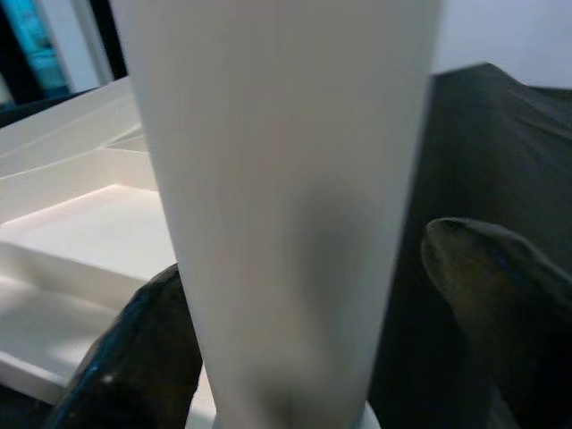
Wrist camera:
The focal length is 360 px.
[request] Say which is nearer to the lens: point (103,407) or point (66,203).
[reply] Going with point (103,407).
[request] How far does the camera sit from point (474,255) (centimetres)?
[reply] About 7.8 centimetres.
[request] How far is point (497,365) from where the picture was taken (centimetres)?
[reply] The camera is 7.0 centimetres from point (497,365).
